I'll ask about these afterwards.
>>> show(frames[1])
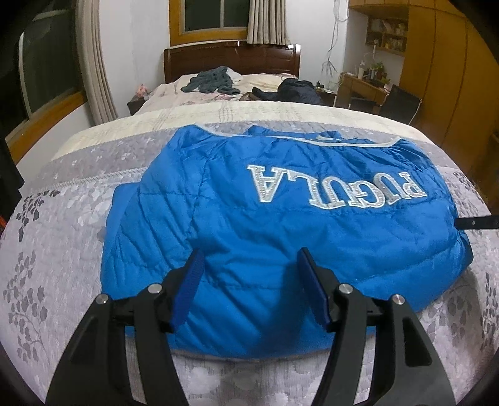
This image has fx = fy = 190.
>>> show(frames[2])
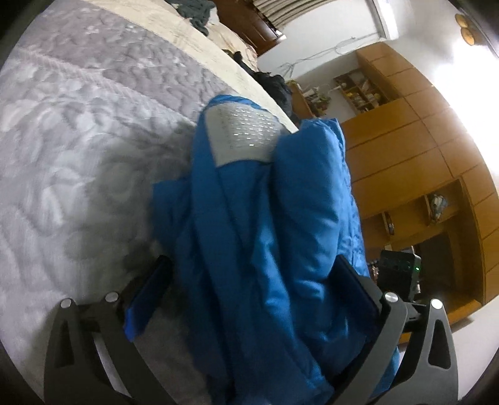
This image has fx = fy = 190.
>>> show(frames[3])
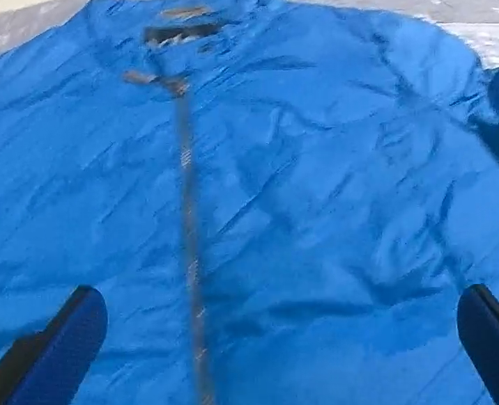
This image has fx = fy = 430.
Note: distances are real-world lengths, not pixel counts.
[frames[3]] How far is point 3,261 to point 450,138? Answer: 28.1 centimeters.
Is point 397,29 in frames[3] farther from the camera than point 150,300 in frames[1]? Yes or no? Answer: Yes.
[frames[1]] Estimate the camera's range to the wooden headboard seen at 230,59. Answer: 193.1 centimeters.
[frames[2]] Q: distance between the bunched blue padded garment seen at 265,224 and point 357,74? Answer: 349.4 centimeters.
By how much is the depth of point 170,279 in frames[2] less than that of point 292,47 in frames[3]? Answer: 22.1 centimeters.
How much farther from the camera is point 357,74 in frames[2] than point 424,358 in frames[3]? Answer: 205.8 centimeters.
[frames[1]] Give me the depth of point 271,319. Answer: 10.0 centimeters.
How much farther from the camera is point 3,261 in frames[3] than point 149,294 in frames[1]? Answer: 14.2 centimeters.
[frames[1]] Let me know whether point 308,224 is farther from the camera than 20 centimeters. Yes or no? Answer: No.
